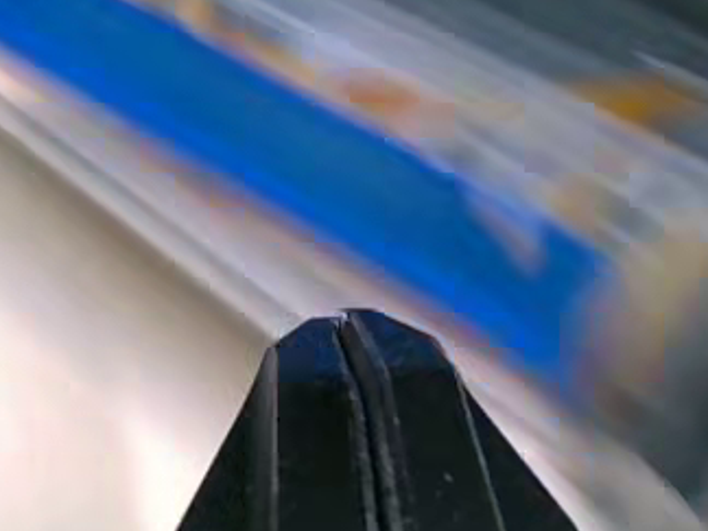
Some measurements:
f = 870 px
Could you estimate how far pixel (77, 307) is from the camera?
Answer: It's roughly 217 millimeters from the lens.
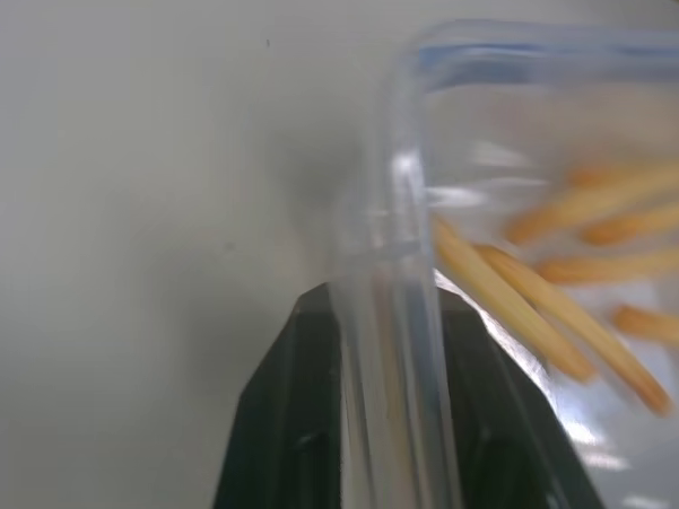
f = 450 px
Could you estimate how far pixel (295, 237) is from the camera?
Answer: It's roughly 126 millimeters from the lens.
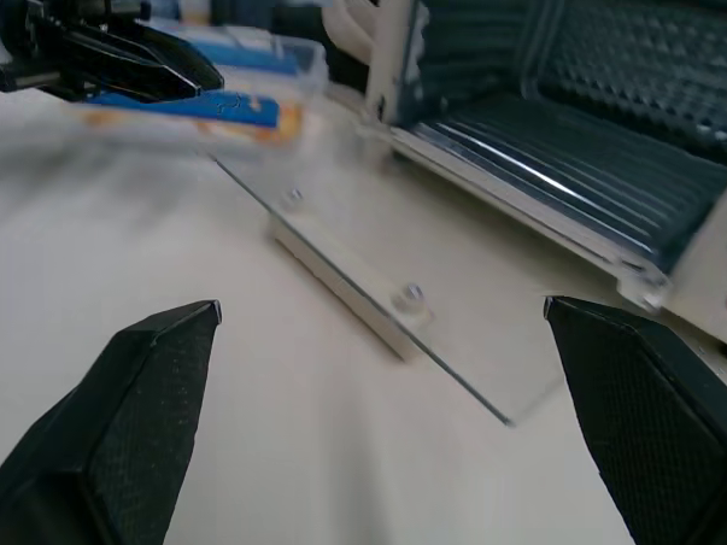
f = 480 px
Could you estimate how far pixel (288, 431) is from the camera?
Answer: It's roughly 199 millimeters from the lens.
